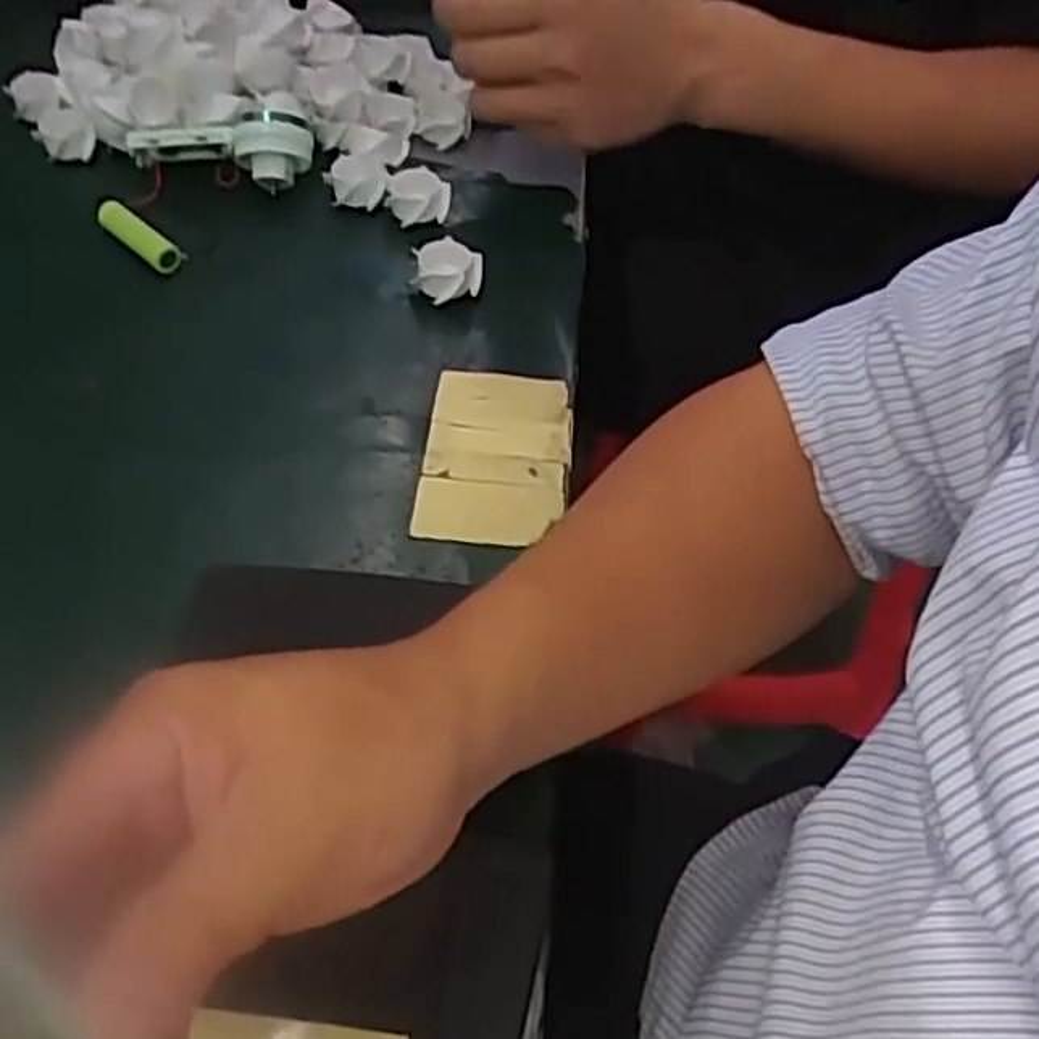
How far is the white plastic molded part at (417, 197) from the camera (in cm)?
51.3
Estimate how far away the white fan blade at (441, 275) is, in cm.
48.0
